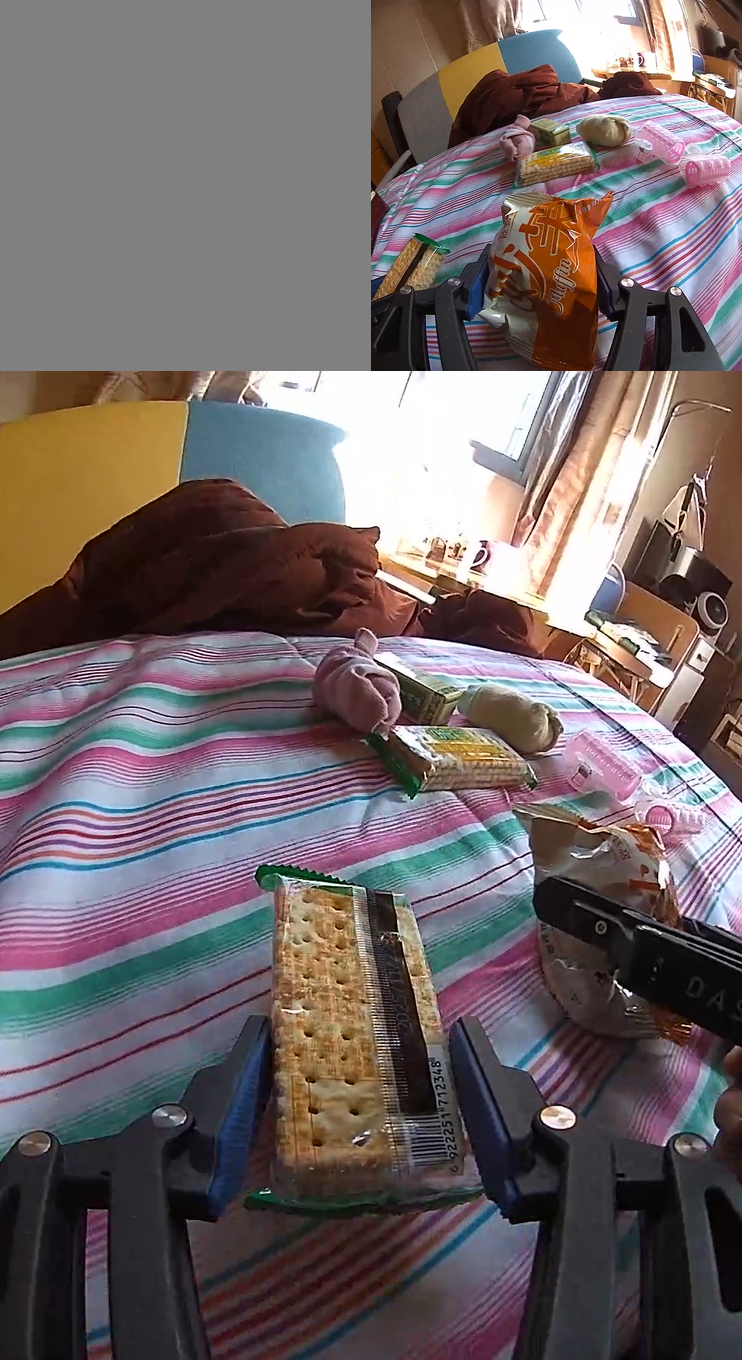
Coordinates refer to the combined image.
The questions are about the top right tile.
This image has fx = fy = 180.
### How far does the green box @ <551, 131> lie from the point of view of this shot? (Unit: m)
0.248 metres

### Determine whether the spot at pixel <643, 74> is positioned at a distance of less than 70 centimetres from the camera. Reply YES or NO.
YES

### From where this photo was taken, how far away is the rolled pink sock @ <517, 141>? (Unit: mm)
239 millimetres

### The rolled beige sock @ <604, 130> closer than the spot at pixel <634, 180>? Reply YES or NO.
NO

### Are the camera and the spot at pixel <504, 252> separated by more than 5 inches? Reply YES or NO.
NO

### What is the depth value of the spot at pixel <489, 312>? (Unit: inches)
2.6 inches

